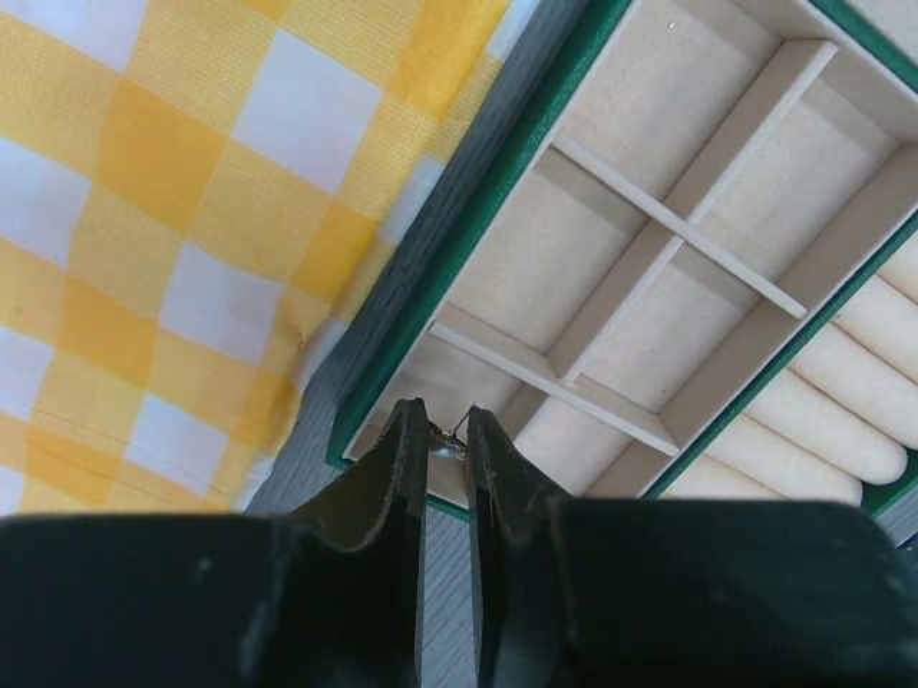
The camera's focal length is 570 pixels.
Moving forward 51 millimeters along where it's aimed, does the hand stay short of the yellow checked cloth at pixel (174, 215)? No
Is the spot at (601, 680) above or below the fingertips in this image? Below
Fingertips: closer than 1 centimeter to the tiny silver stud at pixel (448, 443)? No
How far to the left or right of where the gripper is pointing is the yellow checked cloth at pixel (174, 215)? Left by 63 millimeters
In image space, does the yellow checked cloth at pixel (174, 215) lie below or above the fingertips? Above
